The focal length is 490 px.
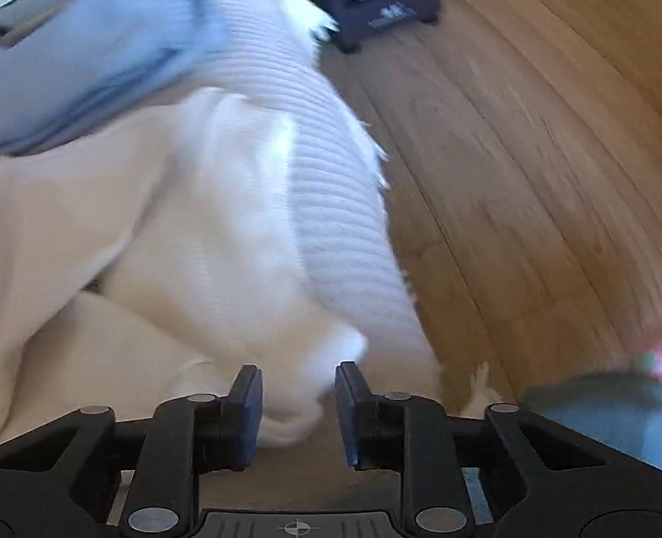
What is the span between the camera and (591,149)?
70.2 centimetres

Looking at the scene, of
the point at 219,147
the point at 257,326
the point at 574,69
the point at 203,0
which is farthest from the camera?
the point at 574,69

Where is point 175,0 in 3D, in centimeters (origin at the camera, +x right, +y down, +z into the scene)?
(-10.8, -19.1, 30.1)

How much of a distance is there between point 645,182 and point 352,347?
670 millimetres

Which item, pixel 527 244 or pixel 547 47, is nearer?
pixel 527 244

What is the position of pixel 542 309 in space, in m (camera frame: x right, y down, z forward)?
(0.272, 0.053, 0.593)

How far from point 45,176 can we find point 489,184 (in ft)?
2.00

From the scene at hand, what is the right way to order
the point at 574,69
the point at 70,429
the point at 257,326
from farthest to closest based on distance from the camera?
the point at 574,69 → the point at 257,326 → the point at 70,429

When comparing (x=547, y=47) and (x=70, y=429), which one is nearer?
(x=70, y=429)

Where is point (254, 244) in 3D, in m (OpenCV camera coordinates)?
(-0.039, -0.012, 0.249)

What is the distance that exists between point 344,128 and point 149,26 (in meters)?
0.16

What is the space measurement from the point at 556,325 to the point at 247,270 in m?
0.48

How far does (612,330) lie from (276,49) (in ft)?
1.68

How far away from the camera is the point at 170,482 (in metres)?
0.07

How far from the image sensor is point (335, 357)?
0.21 meters

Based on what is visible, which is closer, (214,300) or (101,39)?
(214,300)

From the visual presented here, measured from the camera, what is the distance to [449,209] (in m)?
0.70

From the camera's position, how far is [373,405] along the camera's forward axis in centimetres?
9.8

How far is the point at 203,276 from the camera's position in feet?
0.78

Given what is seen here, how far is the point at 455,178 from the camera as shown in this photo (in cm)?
72.8

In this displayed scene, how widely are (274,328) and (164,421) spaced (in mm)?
139

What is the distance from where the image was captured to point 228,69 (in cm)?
32.9

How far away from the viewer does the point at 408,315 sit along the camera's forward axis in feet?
0.93
